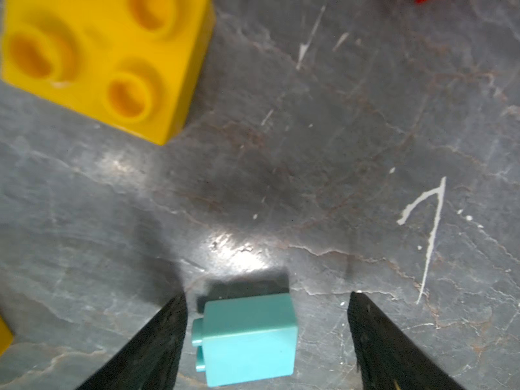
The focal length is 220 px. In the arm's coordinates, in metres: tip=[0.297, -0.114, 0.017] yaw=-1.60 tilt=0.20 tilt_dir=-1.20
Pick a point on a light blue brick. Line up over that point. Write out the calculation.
Light blue brick: at (247, 337)
Spot straight below the gripper: (268, 310)
Gap right in the image ≈ -0.010 m
Gap up in the image ≈ 0.000 m
Image right, in the arm's axes = (cos(yaw), sin(yaw)) = (cos(-1.60), sin(-1.60)) = (-0.029, -1.000)
Image up, in the arm's axes = (-sin(yaw), cos(yaw)) = (1.000, -0.029)
Move = gap right × image right + gap up × image up = -0.010 × (-0.029, -1.000) + 0.000 × (1.000, -0.029) = (0.000, 0.010) m
New position = tip + move = (0.297, -0.114) + (0.000, 0.010) = (0.297, -0.104) m
Length of the move = √(0.000² + 0.010²) = 0.010 m
Lined up before moving (within 0.02 m)? 0.010 < 0.02, so yes
